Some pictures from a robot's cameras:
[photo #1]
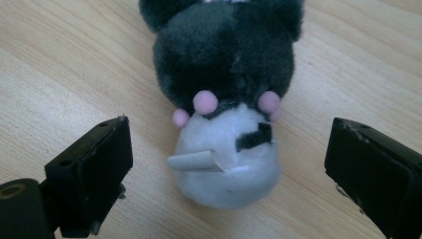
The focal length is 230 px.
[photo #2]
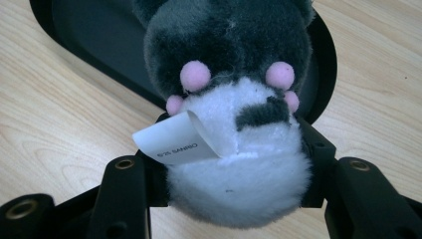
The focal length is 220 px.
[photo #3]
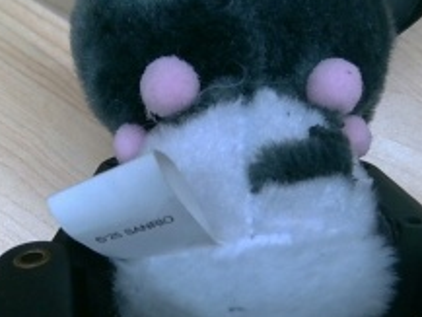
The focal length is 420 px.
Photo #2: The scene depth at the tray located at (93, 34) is 215 mm.
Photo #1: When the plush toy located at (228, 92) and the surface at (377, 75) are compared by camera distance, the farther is the surface at (377, 75).
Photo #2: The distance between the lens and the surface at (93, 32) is 215 mm.
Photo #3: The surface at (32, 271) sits 68 mm from the camera.
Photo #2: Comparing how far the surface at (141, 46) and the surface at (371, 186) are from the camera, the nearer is the surface at (371, 186).
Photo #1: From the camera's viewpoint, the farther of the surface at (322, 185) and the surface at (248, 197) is the surface at (322, 185).
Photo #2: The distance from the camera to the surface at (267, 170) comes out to 62 mm.
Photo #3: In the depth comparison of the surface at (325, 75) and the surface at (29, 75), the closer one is the surface at (325, 75).
